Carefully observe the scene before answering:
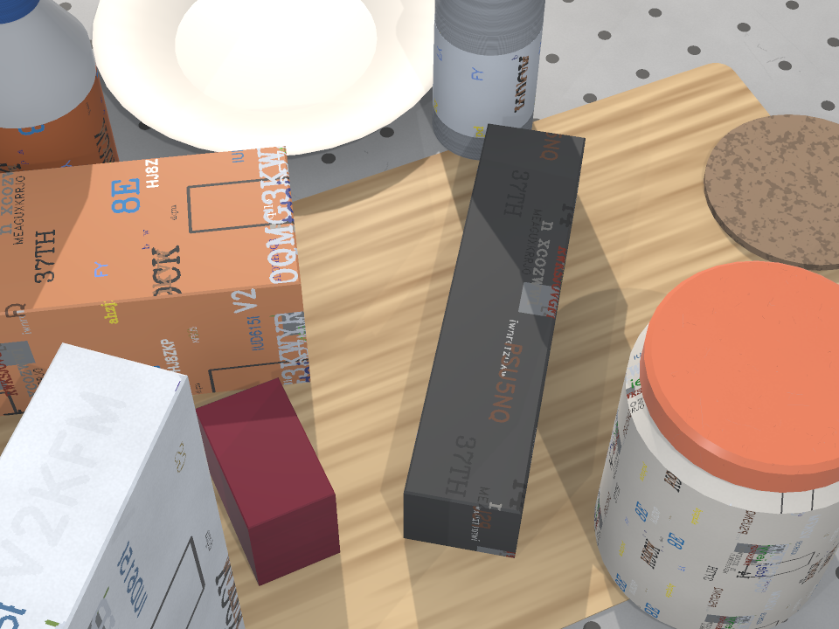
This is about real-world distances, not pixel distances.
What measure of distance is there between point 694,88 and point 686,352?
0.879ft

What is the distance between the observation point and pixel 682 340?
44.5 centimetres

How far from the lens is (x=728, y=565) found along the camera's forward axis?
46.4cm

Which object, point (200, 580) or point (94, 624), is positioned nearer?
point (94, 624)

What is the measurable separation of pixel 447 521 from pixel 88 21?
33.5 cm

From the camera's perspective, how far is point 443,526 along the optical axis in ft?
1.715

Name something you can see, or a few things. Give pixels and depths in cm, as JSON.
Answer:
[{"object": "block", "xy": [269, 480], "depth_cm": 49.9}]

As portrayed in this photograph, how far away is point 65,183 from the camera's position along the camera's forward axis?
55.0cm

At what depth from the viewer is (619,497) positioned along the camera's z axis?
1.595 ft

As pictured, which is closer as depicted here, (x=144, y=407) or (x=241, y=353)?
(x=144, y=407)

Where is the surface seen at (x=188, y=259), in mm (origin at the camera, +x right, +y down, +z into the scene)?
(-86, -21, 529)

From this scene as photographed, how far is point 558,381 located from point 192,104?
218 millimetres

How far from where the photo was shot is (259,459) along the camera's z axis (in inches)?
19.83

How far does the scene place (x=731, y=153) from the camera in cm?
64.8

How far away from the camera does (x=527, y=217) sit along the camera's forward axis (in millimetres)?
582

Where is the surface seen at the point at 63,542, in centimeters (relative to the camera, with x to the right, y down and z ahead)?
(-8.5, 5.5, 34.1)

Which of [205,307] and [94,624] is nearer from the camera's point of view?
[94,624]

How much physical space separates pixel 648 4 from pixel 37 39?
1.044 ft
